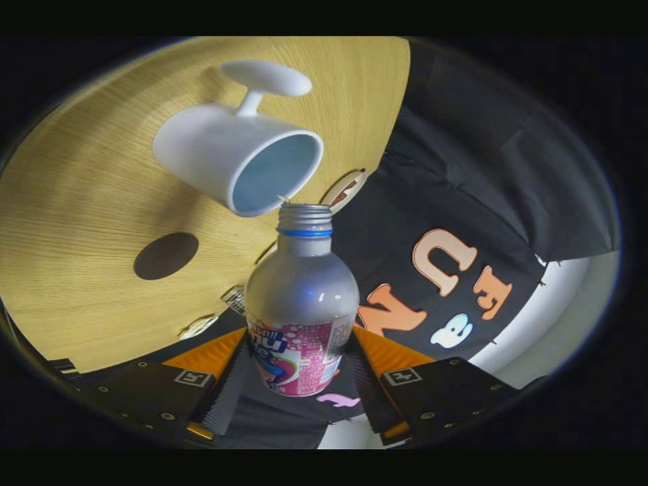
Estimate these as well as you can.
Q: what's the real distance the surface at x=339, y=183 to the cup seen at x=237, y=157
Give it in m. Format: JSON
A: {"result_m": 0.483}
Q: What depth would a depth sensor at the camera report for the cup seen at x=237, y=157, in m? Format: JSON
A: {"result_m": 0.084}
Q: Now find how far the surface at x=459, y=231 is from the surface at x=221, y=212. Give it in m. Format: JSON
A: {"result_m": 0.924}
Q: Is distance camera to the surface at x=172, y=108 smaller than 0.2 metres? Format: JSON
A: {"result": true}
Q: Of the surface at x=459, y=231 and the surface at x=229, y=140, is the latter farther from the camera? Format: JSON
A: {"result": false}
